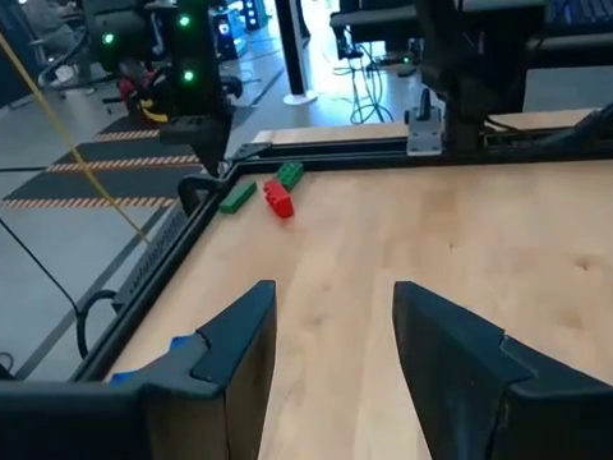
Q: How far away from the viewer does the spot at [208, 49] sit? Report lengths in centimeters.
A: 47.7 centimeters.
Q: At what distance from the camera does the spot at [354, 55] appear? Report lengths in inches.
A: 43.0 inches.
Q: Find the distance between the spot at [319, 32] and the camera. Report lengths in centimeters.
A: 369.4 centimeters.
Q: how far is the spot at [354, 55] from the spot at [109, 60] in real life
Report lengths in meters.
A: 0.774 meters.
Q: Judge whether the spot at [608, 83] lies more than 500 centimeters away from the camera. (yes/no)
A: No.
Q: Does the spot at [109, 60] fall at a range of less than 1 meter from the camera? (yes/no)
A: Yes.
